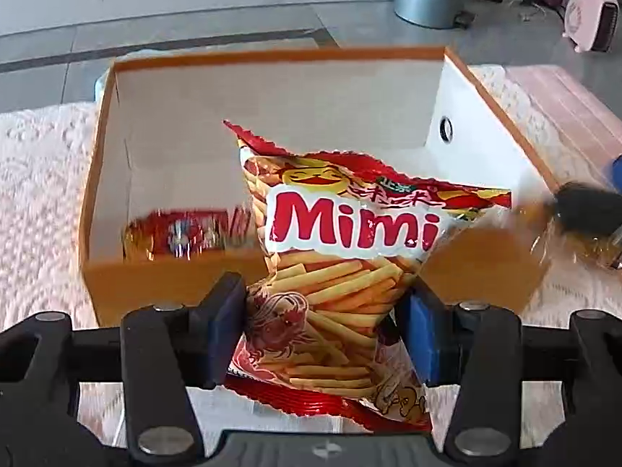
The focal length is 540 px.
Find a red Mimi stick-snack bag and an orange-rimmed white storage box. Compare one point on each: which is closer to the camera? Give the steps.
Red Mimi stick-snack bag: at (350, 229), depth ≈ 12.9 cm
Orange-rimmed white storage box: at (409, 108), depth ≈ 49.6 cm
Depths: 12.9 < 49.6
Answer: red Mimi stick-snack bag
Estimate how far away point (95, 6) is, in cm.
155.8
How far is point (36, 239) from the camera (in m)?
0.389
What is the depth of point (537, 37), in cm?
180.2
